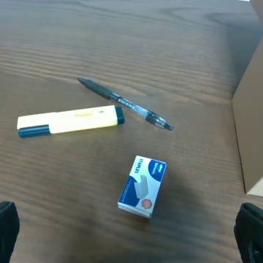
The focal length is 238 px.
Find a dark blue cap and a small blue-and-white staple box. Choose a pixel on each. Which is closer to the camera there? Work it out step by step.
Dark blue cap: pixel (34, 131), depth ≈ 25.6 cm
Small blue-and-white staple box: pixel (143, 185), depth ≈ 21.3 cm
Comparison: 21.3 < 25.6
Closer: small blue-and-white staple box
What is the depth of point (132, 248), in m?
0.20
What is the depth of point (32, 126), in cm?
25.5
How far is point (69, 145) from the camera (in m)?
0.26
